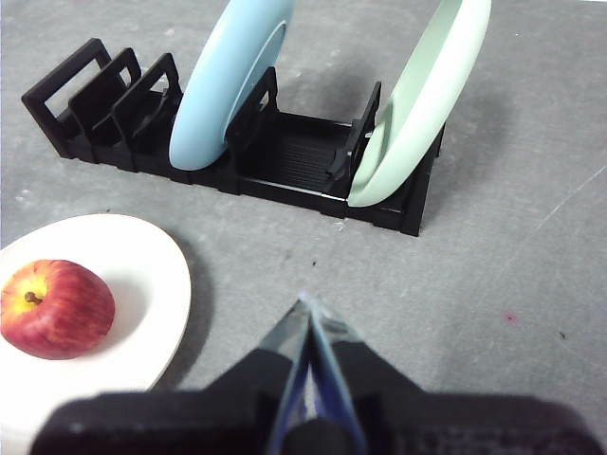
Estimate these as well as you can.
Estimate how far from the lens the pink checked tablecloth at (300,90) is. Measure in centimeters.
I don't see the pink checked tablecloth anywhere in the frame.

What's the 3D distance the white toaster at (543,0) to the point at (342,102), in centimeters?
The camera can't see the white toaster from here.

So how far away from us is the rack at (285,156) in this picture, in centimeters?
I'd say 45.4 centimeters.

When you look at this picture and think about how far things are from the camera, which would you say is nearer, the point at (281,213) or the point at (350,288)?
The point at (350,288) is closer to the camera.

